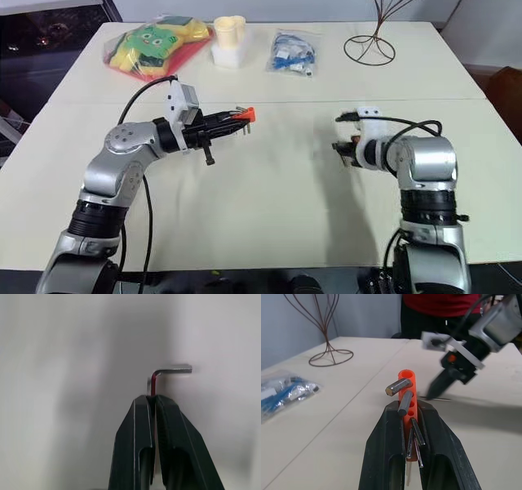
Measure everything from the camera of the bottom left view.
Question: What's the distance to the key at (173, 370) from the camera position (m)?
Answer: Close to 0.105 metres.

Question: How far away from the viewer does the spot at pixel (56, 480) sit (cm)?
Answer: About 11.0 centimetres.

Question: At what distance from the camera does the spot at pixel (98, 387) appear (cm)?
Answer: The camera is 11.4 centimetres from the spot at pixel (98, 387).

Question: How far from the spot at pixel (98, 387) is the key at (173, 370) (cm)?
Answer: roughly 5.2 centimetres

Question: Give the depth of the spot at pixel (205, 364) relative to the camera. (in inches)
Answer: It's 4.0 inches away.

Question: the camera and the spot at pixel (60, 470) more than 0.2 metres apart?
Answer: no

